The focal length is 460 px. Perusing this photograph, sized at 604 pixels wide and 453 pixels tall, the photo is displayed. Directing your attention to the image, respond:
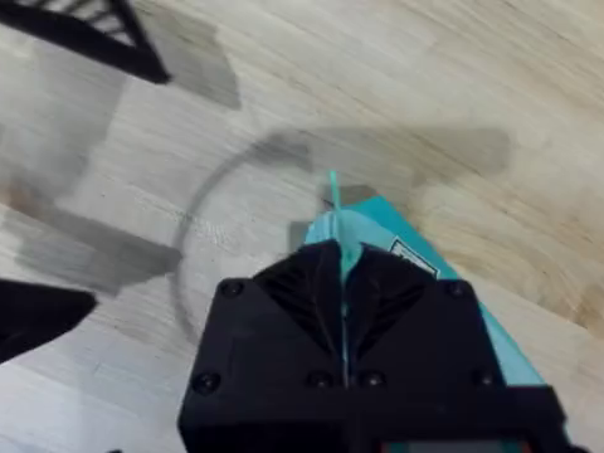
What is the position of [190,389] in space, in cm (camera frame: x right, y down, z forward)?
(-3.0, 4.5, 13.0)

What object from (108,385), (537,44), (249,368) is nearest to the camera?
(249,368)

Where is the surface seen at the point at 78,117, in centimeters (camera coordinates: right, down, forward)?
(-13.8, -6.8, 29.8)

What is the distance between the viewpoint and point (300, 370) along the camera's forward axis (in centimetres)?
13.1

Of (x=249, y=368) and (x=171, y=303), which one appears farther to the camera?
(x=171, y=303)

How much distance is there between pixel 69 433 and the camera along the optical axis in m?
0.319

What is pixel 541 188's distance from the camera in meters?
0.302

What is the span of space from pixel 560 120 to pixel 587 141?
2.4 cm

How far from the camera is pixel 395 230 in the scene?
0.233 meters

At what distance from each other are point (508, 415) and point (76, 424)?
0.990 feet

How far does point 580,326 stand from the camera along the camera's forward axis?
0.312m

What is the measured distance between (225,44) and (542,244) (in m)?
0.249

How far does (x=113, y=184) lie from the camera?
30.2 centimetres

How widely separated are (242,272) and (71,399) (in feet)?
0.456

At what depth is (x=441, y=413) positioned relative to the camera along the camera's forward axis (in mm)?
109

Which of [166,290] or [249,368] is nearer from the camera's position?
[249,368]

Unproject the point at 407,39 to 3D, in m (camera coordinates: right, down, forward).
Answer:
(0.068, -0.122, 0.292)

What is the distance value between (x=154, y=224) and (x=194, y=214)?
26 mm

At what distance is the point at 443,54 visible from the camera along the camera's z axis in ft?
0.961

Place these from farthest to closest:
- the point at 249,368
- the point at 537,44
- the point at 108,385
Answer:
the point at 108,385 → the point at 537,44 → the point at 249,368

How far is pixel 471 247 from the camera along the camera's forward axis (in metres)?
0.306

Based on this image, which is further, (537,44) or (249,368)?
(537,44)

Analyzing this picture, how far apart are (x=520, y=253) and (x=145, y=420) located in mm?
277
